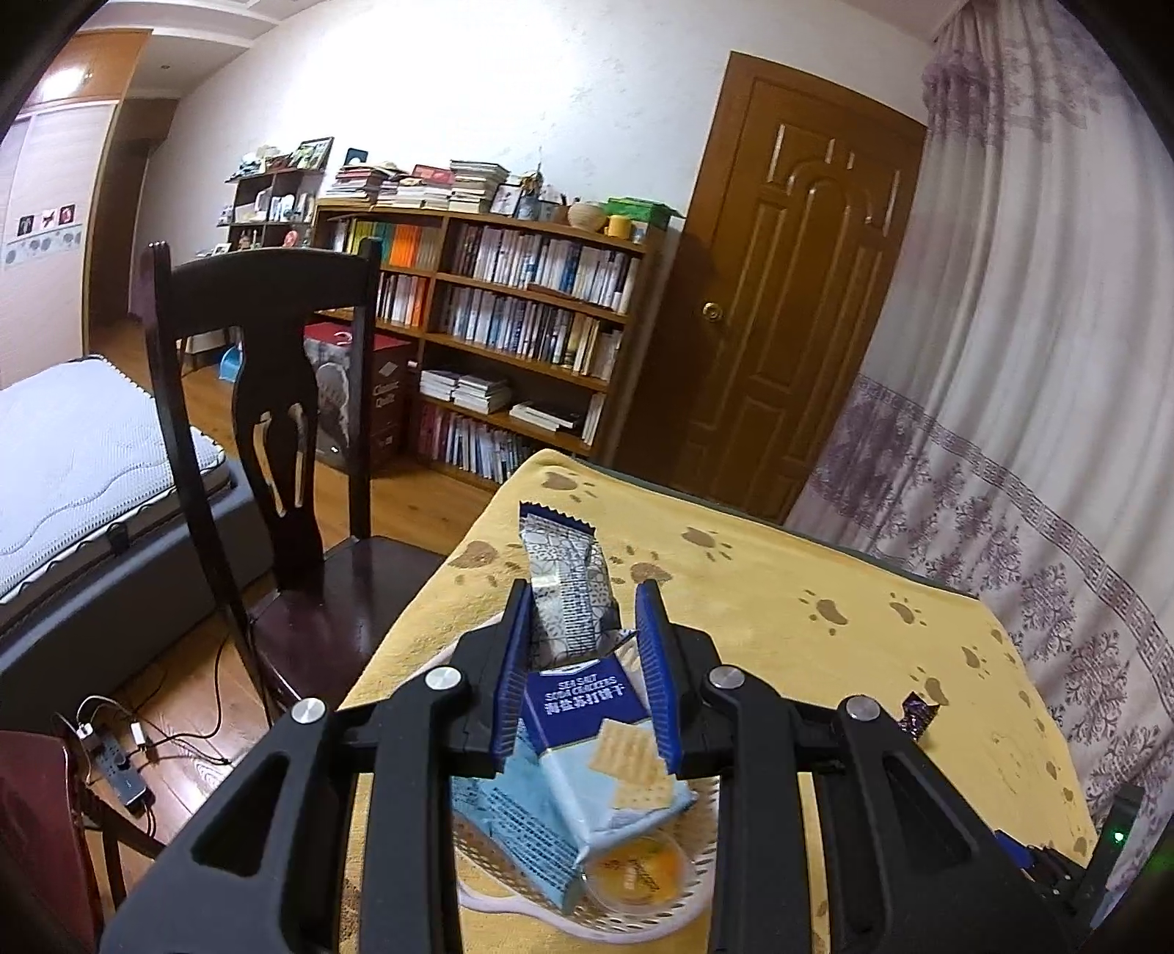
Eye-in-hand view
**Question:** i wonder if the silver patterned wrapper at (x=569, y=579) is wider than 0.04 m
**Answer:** no

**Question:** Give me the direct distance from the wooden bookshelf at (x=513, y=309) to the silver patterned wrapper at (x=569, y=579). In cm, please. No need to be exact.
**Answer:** Best guess: 170 cm.

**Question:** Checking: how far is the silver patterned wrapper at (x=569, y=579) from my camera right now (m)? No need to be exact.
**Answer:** Looks like 0.11 m.

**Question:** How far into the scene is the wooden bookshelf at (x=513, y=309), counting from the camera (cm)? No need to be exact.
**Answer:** It's about 165 cm away.

